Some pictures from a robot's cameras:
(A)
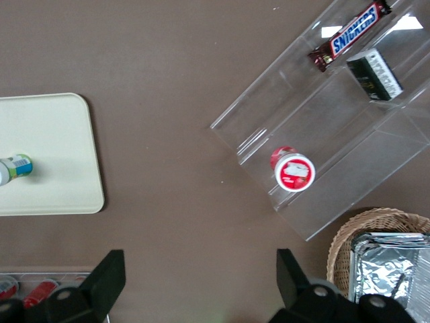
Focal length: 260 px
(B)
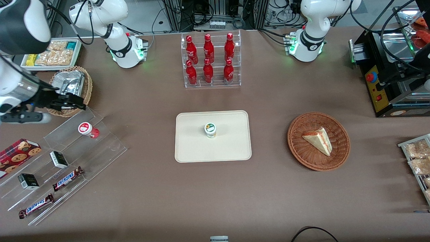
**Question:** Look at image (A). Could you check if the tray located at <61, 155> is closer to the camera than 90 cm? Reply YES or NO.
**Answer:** YES

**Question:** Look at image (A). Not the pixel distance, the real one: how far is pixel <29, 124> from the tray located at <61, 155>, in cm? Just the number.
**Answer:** 9.2

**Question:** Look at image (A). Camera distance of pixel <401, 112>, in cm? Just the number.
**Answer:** 35.9

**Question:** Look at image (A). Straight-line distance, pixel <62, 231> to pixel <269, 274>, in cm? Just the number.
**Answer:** 50.1

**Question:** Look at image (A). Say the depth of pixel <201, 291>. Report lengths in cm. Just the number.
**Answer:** 62.6

